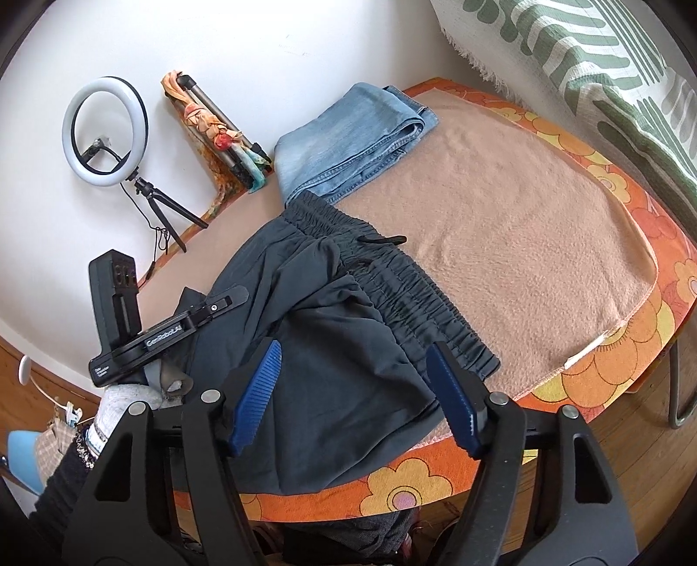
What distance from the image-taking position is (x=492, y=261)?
208mm

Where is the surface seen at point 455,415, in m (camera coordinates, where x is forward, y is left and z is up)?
(0.073, -0.034, -0.045)

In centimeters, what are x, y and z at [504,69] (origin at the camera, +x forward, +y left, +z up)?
(29.9, -26.3, 35.1)

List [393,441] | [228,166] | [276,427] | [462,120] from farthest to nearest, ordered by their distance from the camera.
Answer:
1. [228,166]
2. [462,120]
3. [276,427]
4. [393,441]

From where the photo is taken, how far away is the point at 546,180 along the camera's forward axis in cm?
21.9

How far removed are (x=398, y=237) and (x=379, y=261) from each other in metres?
0.039

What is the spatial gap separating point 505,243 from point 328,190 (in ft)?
0.746

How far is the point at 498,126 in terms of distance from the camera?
0.296 m

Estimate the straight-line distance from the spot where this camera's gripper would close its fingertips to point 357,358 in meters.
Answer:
0.074

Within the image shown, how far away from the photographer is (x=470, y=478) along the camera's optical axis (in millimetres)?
128

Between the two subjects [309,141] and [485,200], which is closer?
[485,200]

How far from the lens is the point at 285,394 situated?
0.736ft

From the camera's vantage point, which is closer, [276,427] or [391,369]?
[391,369]

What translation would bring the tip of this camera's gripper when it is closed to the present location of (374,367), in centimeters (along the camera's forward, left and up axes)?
(5.4, -1.6, -3.0)

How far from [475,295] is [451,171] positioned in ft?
0.541

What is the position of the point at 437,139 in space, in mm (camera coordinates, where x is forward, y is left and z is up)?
(336, -124, 191)

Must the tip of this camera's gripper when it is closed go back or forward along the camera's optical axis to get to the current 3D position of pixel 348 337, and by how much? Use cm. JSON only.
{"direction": "forward", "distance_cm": 7.1}

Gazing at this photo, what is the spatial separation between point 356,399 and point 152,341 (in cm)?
16.4

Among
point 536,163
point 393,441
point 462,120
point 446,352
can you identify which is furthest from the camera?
point 462,120

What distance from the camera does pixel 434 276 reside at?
228mm

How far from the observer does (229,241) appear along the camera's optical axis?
440 millimetres

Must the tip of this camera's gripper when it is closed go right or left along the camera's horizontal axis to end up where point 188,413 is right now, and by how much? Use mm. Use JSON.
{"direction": "left", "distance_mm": 48}

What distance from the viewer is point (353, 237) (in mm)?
255

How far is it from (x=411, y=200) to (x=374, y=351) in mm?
181

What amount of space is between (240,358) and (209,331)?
4.8cm

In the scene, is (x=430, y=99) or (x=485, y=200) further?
(x=430, y=99)

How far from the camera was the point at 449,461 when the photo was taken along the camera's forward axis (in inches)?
5.59
